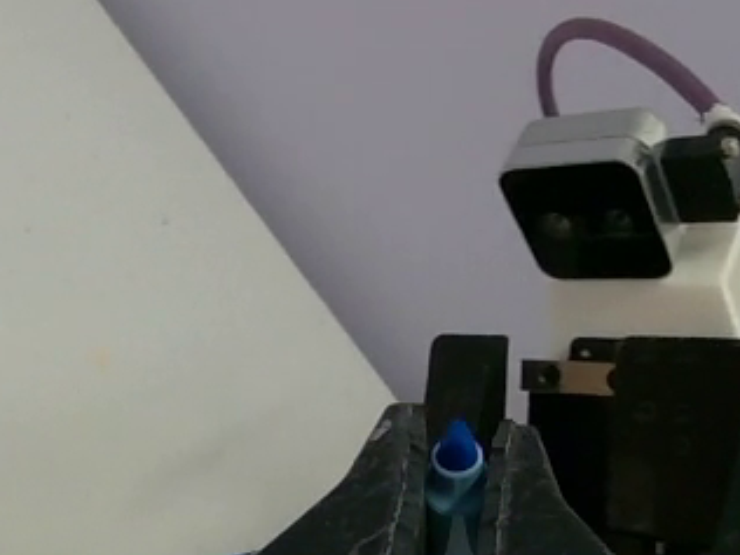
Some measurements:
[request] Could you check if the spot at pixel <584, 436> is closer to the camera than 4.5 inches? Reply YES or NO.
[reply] NO
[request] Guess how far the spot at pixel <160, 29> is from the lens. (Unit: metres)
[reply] 0.89 metres
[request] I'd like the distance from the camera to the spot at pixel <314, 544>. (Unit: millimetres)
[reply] 92 millimetres
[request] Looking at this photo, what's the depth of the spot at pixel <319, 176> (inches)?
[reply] 33 inches
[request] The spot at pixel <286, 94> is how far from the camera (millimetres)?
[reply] 851 millimetres
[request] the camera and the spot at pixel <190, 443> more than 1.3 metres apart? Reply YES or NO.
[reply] NO
